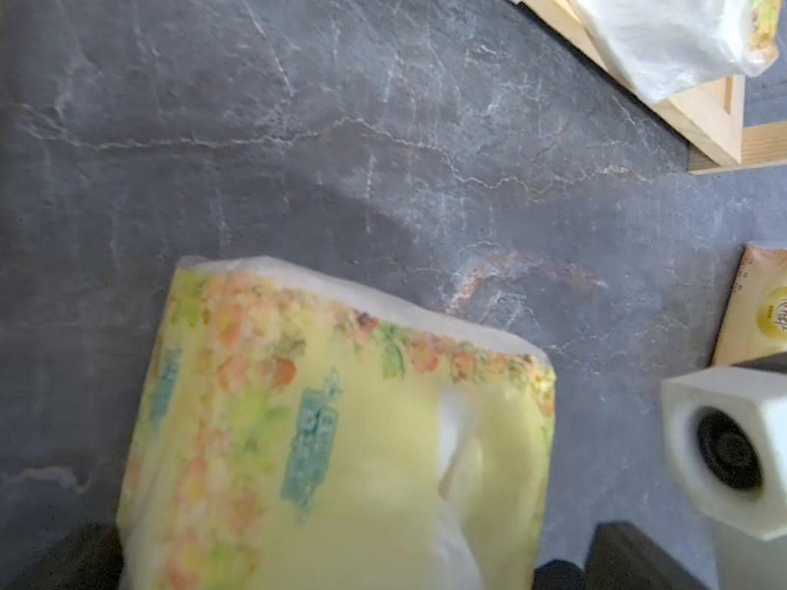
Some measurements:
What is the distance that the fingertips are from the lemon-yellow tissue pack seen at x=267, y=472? 3 cm.
